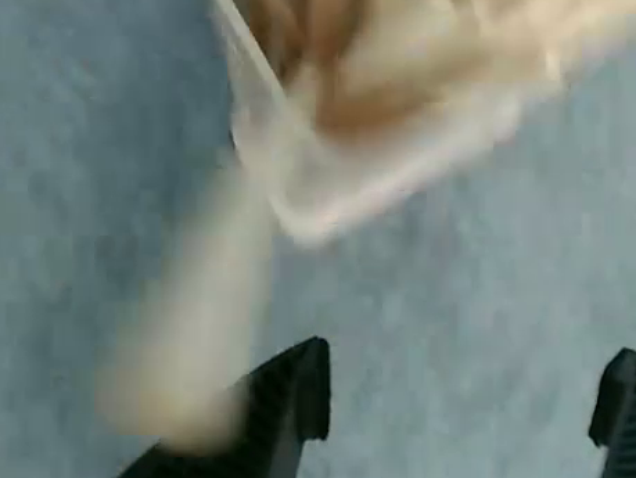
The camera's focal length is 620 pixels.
The depth of the blurred pale stick @ <196, 320> is 29.0 centimetres.
The segment joining the blurred pale stick @ <196, 320> and the spot at pixel <505, 180> has a length of 16.5 centimetres.
The z-distance from the camera to the spot at pixel <259, 129> is 30.0 centimetres.
Measured from the camera, the spot at pixel <505, 180> is 31.1 centimetres away.
From where the picture was taken, the spot at pixel <467, 248> is about 30.6 centimetres away.
